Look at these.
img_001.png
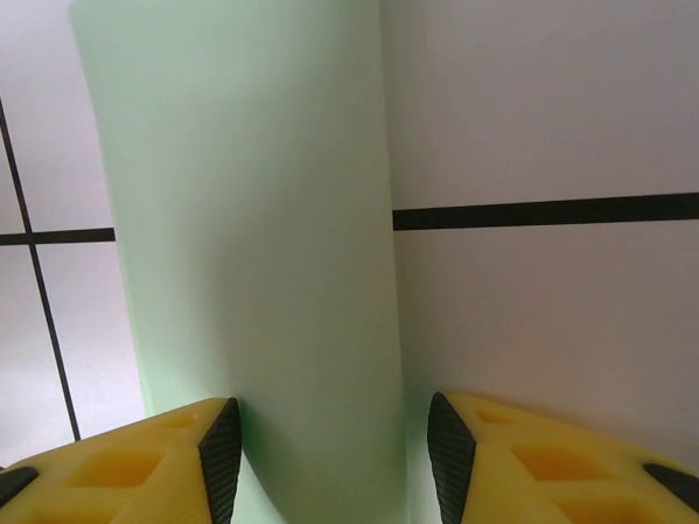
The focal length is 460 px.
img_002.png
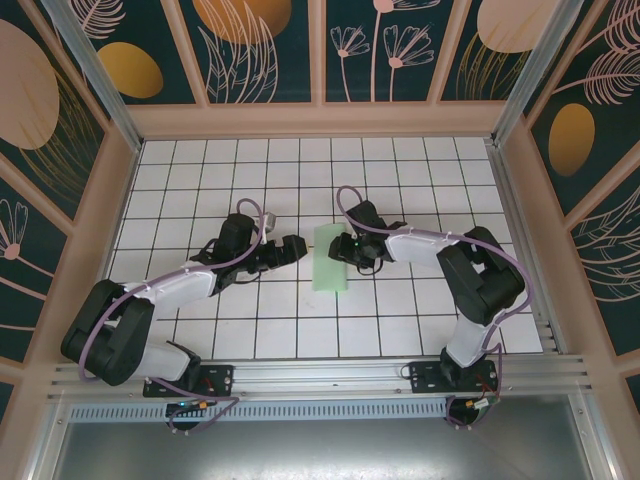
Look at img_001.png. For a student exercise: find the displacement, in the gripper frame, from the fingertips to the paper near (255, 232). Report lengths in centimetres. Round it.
That's 2 cm left, 3 cm up and 2 cm forward.

